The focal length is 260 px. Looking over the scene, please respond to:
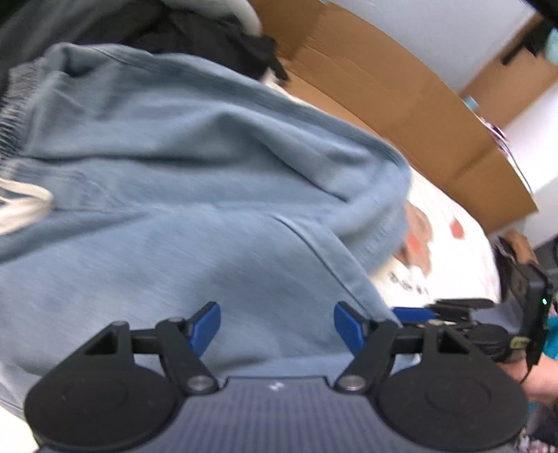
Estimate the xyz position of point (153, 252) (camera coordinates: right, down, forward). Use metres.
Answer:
(-0.089, 0.008, 0.170)

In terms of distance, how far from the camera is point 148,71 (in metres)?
0.211

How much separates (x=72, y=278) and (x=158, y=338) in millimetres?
139

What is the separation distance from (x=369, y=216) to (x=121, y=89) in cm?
30.7

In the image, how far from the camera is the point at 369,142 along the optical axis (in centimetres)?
31.8

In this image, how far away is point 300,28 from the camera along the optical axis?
1.467ft

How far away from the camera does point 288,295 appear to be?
18.7 cm

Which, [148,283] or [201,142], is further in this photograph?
[201,142]

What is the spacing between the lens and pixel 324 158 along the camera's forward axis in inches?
11.52

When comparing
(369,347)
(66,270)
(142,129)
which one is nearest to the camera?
(369,347)

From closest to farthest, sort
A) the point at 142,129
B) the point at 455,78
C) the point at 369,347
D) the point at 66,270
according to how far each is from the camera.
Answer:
the point at 369,347 → the point at 66,270 → the point at 142,129 → the point at 455,78

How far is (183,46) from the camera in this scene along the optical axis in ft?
0.805

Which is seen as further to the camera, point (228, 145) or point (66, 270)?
point (228, 145)

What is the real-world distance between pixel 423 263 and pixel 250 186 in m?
0.264

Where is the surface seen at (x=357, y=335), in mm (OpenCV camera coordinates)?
(33, 39, 99)

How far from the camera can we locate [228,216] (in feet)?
0.616

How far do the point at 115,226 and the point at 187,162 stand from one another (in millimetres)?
98

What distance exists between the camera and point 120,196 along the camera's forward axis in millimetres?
196

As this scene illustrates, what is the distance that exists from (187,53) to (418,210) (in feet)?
1.360

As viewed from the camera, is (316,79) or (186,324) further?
(316,79)

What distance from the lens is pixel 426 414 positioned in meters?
0.041

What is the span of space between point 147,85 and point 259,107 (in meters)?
0.135

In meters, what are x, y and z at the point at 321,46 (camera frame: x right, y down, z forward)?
(0.100, -0.449, 0.460)
